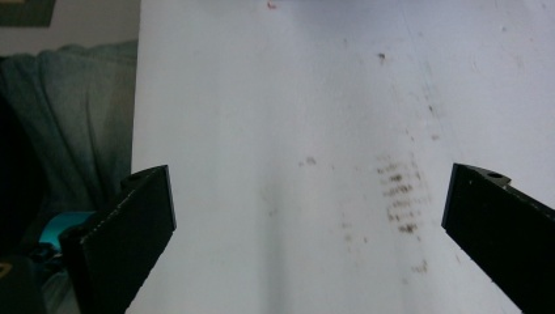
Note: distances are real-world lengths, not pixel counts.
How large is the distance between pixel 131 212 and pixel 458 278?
0.866 feet

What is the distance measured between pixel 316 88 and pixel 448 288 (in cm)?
21.3

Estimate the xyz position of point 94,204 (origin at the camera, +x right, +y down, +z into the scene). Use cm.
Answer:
(-23.7, 6.3, 36.7)

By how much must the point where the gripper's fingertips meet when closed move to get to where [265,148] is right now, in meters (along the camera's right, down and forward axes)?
(-0.020, -0.014, 0.154)

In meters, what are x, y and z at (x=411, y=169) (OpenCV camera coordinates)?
(0.126, 0.012, 0.265)

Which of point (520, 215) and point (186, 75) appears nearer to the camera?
point (520, 215)

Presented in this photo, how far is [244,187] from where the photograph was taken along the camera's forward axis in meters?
0.253

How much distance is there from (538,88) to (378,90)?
175 millimetres

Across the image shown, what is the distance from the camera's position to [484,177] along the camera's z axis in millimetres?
81

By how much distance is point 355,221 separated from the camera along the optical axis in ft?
0.811

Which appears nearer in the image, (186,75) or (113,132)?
(186,75)

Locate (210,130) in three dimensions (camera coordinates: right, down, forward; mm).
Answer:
(-63, -25, 270)

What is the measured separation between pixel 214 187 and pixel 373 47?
22.5 cm

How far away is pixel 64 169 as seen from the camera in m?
0.340

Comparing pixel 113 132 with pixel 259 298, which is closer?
pixel 259 298

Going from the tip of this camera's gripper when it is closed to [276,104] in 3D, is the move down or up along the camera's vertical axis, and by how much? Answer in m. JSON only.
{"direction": "up", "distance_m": 0.058}

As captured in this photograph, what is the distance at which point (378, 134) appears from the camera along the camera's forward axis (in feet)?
0.905

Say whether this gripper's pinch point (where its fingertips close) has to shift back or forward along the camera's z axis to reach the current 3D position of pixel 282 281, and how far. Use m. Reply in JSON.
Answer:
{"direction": "forward", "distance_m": 0.116}

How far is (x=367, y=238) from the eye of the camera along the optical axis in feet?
0.797

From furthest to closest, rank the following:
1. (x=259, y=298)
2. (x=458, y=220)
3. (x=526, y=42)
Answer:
(x=526, y=42) > (x=259, y=298) > (x=458, y=220)

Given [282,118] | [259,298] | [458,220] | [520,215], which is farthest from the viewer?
[282,118]

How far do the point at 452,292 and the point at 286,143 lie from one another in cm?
18.8

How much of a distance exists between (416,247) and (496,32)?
0.271 m

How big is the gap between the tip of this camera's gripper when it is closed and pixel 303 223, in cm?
14.3

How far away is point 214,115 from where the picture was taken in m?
0.275

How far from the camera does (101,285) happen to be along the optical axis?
0.205 ft

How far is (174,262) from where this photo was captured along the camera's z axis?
0.756 ft
